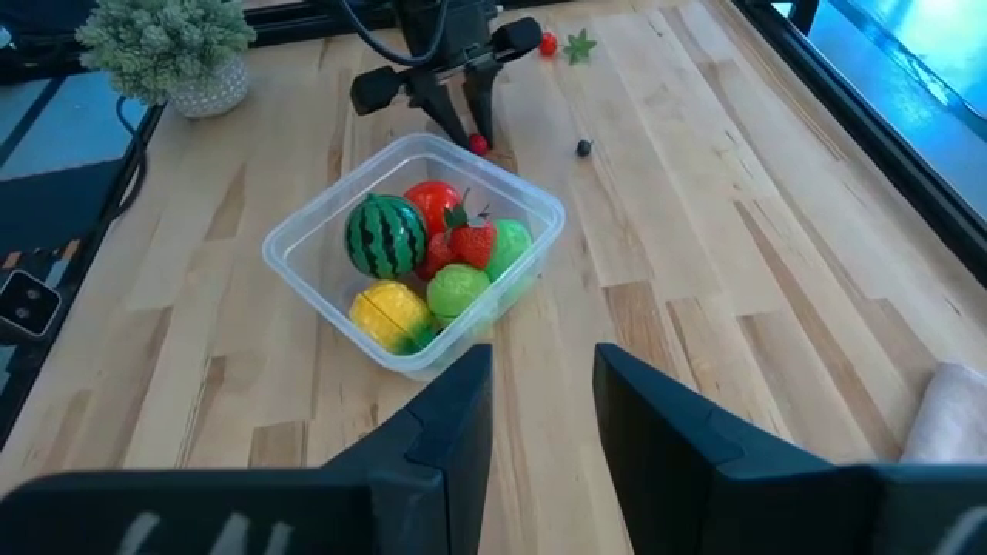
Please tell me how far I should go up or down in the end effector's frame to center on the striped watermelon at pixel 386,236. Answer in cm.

down by 4.6cm

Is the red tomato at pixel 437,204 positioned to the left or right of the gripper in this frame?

left

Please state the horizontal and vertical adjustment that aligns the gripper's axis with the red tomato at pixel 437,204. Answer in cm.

left by 6.4cm, then down by 3.0cm

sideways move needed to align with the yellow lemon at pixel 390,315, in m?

left by 0.092m

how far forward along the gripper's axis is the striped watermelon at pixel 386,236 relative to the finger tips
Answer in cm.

approximately 26.0cm

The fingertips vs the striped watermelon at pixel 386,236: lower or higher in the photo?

lower

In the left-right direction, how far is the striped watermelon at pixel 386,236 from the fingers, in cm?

left by 9.7cm

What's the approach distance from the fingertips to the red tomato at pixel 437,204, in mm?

approximately 295mm

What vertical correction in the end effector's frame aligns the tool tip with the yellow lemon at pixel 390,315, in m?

down by 0.095m

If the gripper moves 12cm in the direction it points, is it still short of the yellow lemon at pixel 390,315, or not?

yes

